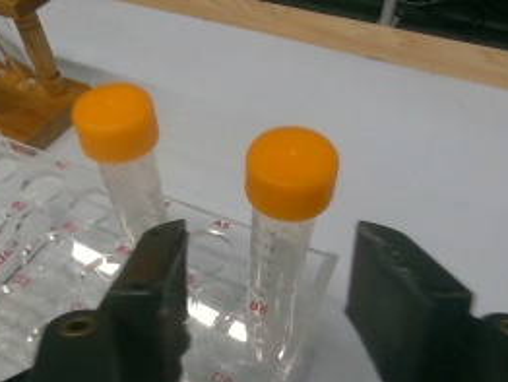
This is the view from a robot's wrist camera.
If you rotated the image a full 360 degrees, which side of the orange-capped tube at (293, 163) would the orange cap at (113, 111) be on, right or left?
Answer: Left.
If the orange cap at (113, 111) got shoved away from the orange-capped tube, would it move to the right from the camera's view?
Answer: No.
